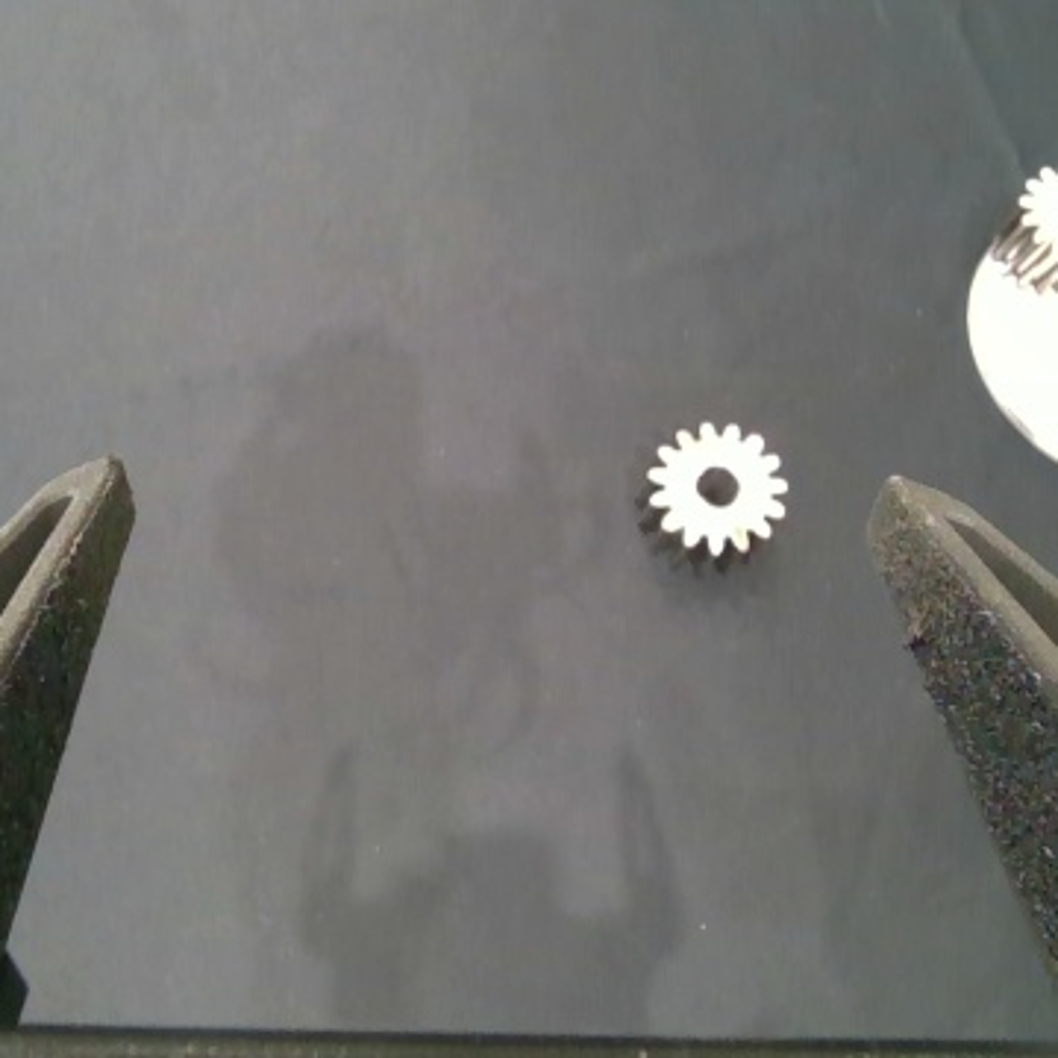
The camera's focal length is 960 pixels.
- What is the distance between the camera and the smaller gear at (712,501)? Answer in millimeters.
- 363 mm
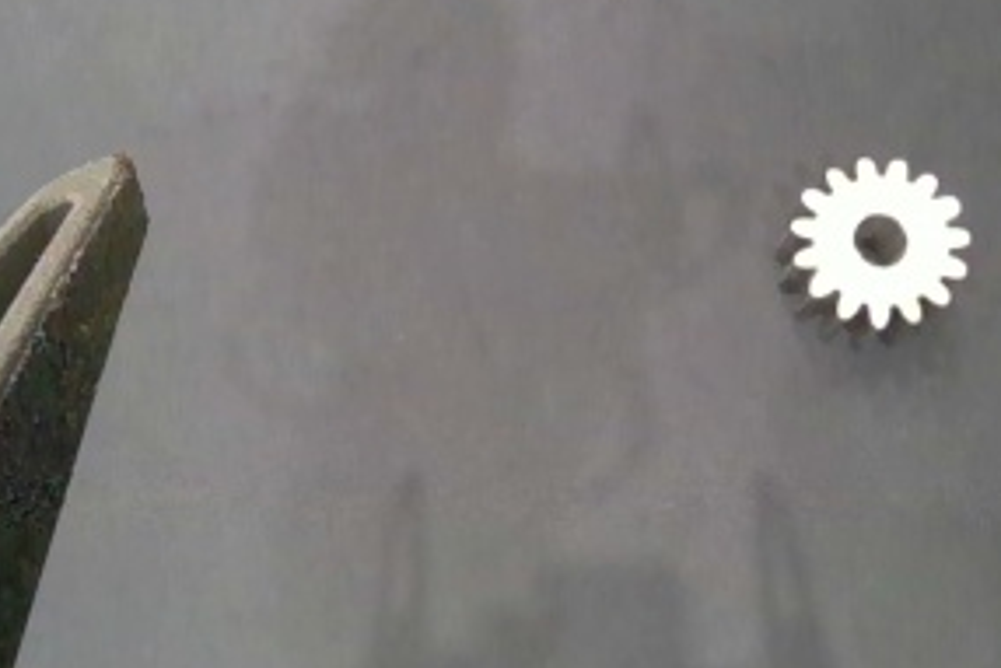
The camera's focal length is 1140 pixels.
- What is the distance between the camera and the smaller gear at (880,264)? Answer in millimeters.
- 345 mm
